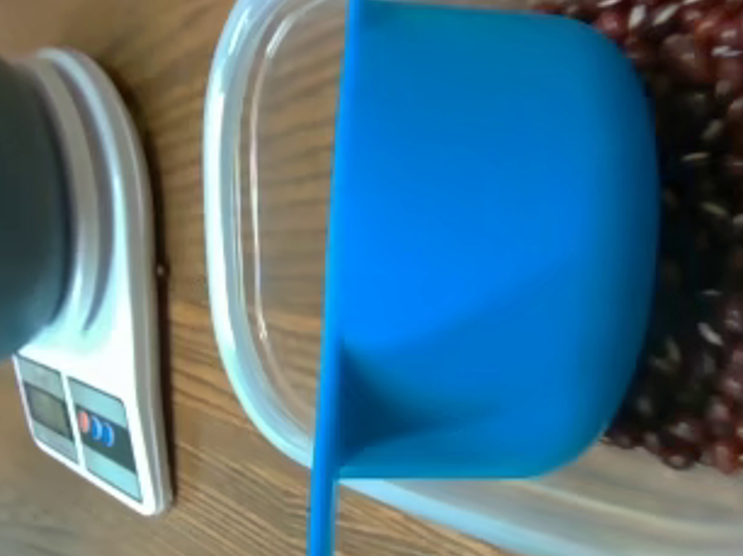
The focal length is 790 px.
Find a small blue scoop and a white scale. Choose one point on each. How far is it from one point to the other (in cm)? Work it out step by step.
Small blue scoop: at (494, 205), depth ~ 11.4 cm
White scale: at (88, 367), depth ~ 39.3 cm
Difference across the image ~ 14.9 cm
Depth difference = 39.3 - 11.4 = 27.9 cm
Total distance = sqrt(difference across the image**2 + depth difference**2) = sqrt(14.9**2 + 27.9**2) = 31.6 cm
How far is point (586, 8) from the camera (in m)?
0.155
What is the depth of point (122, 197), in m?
0.342
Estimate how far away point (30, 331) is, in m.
0.352
